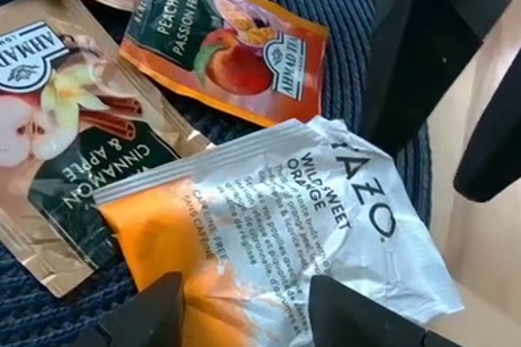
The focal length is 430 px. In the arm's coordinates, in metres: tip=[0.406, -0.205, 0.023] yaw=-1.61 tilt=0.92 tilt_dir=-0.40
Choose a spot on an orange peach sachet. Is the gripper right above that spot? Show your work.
Orange peach sachet: at (226, 47)
Spot straight below the gripper: (254, 296)
Gap right in the image ≈ -0.007 m
Gap up in the image ≈ 0.091 m
Image right, in the arm's axes = (cos(yaw), sin(yaw)) = (cos(-1.61), sin(-1.61)) = (-0.039, -0.999)
Image up, in the arm's axes = (-sin(yaw), cos(yaw)) = (0.999, -0.039)
Move = gap right · image right + gap up · image up = -0.007 · (-0.039, -0.999) + 0.091 · (0.999, -0.039) = (0.091, 0.003) m
New position = tip + move = (0.406, -0.205) + (0.091, 0.003) = (0.497, -0.202) m
Distance to move = √(0.091² + 0.003²) = 0.091 m
Lined up (within 0.02 m)? 0.091 ≥ 0.02, so no
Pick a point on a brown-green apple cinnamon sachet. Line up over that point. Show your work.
Brown-green apple cinnamon sachet: at (40, 126)
Spot straight below the gripper: (254, 296)
Gap right in the image ≈ -0.059 m
Gap up in the image ≈ 0.042 m
Image right, in the arm's axes = (cos(yaw), sin(yaw)) = (cos(-1.61), sin(-1.61)) = (-0.039, -0.999)
Image up, in the arm's axes = (-sin(yaw), cos(yaw)) = (0.999, -0.039)
Move = gap right · image right + gap up · image up = -0.059 · (-0.039, -0.999) + 0.042 · (0.999, -0.039) = (0.044, 0.057) m
New position = tip + move = (0.406, -0.205) + (0.044, 0.057) = (0.450, -0.148) m
Distance to move = √(0.044² + 0.057²) = 0.072 m
Lined up already (within 0.02 m)? 0.072 ≥ 0.02, so no
